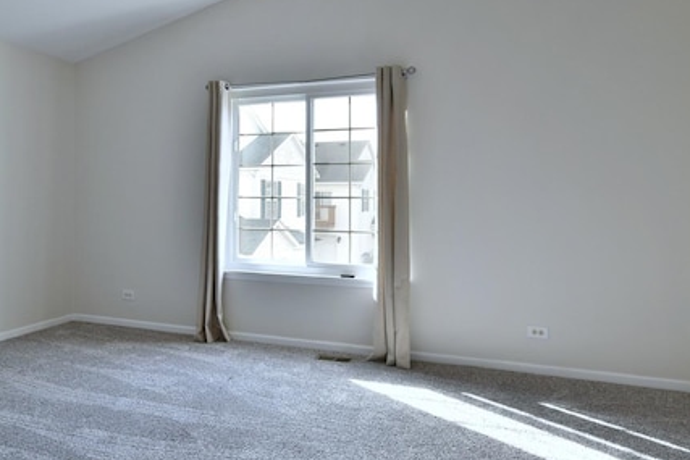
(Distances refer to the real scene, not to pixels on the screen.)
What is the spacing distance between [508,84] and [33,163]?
13.5 feet

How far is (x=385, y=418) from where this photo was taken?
113 inches

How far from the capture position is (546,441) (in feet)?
8.76

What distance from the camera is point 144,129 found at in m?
4.43

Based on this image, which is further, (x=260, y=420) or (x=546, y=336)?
(x=546, y=336)

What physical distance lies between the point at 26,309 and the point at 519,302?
4150 mm

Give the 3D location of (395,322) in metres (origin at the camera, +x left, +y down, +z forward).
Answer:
(-0.36, 0.67, 3.78)

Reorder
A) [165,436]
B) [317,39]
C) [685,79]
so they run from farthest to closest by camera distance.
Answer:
[317,39], [685,79], [165,436]

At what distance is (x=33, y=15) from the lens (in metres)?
3.63

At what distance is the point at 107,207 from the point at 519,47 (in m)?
3.81

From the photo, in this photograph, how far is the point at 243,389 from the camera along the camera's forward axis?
3.21 m

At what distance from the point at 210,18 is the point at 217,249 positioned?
205 centimetres

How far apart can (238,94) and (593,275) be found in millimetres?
3107

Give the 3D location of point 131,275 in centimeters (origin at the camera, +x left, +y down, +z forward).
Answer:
(200, 42, 455)

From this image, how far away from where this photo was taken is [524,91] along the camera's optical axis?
3.58 m

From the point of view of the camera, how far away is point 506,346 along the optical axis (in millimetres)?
3744

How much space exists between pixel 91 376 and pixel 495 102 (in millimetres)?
3415

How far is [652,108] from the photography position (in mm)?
3365

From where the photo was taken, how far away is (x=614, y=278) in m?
3.52

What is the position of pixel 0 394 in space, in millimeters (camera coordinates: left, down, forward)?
(2113, 1006, 2976)

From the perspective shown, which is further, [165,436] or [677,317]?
[677,317]

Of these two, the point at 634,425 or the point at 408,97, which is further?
the point at 408,97

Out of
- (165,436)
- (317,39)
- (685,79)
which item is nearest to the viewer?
(165,436)
